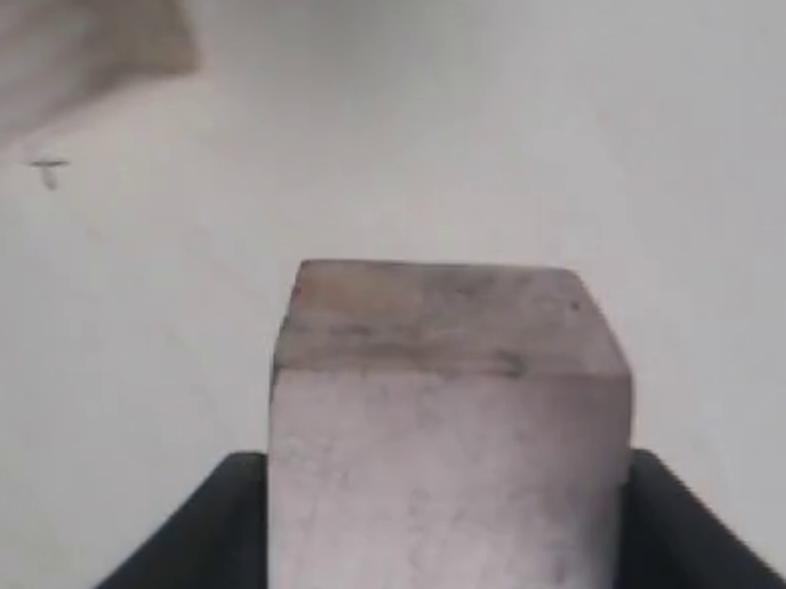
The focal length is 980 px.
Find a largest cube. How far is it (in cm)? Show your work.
Pixel: (451, 410)
Endpoints: (271, 474), (622, 482)
Apparent span = √((622 − 271)² + (482 − 474)²) = 351 px
Physical span ≈ 3.3 cm
Depth = focal length × physical span ÷ apparent span = 980 × 3.3 ÷ 351 = 9.2 cm
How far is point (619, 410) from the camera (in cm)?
9.3
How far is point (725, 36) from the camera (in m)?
0.179
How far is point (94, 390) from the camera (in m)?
0.197
